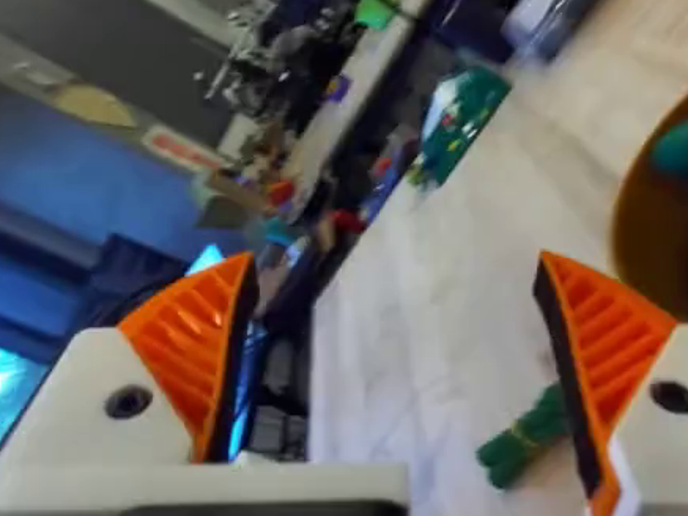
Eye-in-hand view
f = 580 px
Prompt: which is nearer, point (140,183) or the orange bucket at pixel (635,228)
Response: It looks like the orange bucket at pixel (635,228) is nearer.

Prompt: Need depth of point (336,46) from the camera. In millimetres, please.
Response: Its depth is about 2488 millimetres.

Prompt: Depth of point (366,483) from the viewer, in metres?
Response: About 0.098 metres.

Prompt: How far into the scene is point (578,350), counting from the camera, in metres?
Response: 0.131 metres.

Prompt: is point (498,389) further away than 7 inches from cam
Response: yes

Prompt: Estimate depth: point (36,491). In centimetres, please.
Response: About 10.4 centimetres from the camera.

